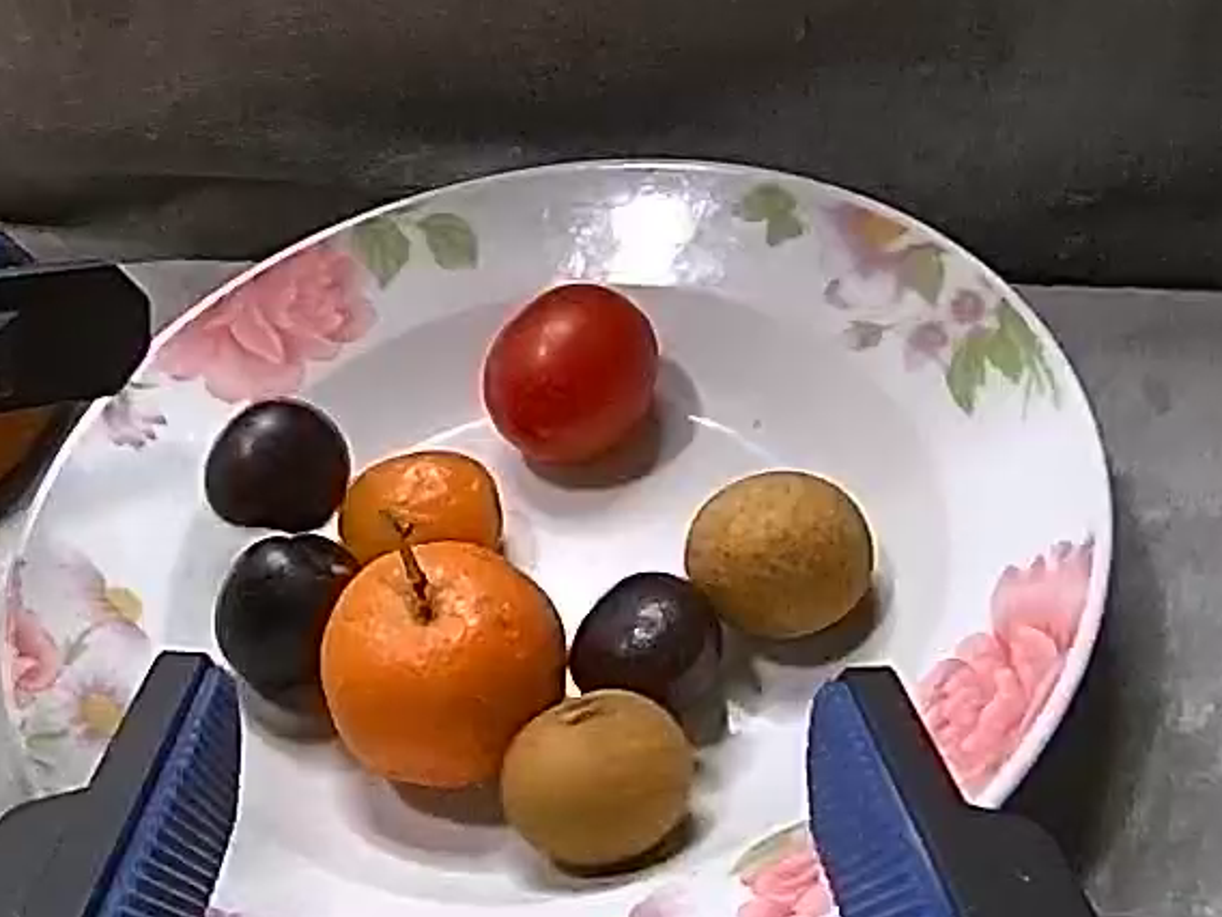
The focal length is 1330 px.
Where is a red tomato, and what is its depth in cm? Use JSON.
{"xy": [571, 375], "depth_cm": 23.3}
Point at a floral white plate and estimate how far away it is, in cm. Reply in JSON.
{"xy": [678, 224], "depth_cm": 26.2}
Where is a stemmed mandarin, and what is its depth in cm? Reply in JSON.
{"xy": [446, 666], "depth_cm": 18.2}
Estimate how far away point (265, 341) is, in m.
0.261
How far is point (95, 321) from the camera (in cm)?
17.2
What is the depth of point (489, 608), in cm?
18.7
